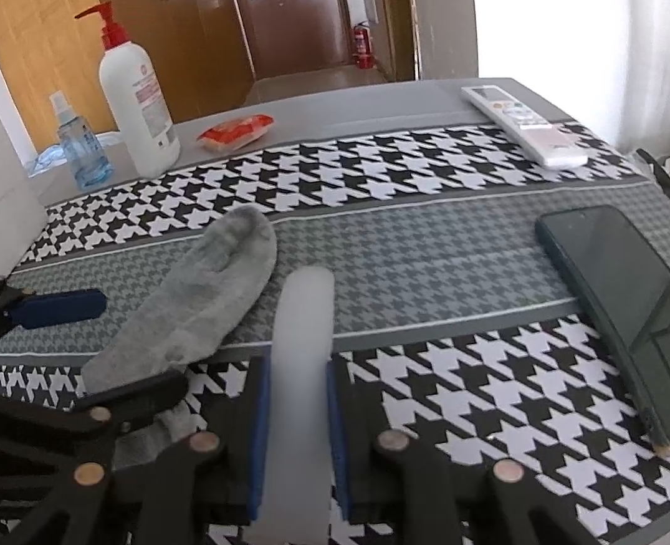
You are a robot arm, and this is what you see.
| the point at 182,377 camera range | 0.149 metres |
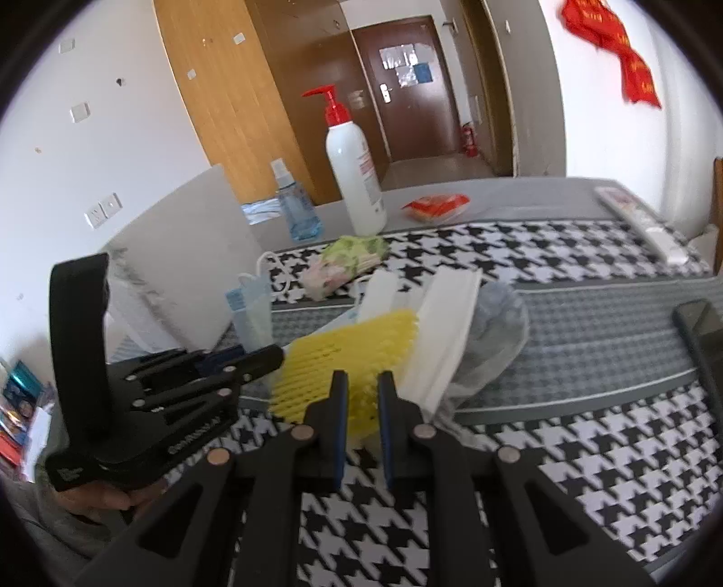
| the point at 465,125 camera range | 2.737 metres |
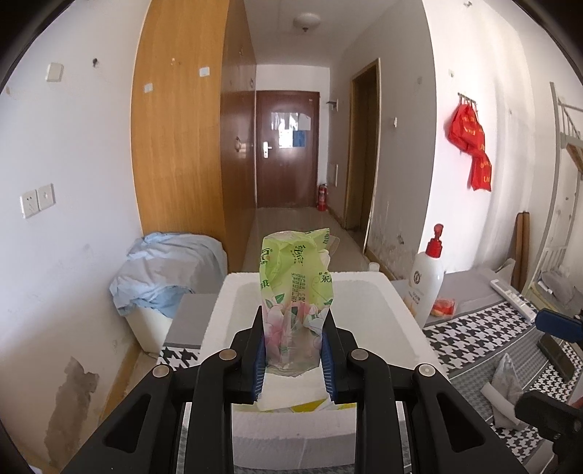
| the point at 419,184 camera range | 1.287 metres |
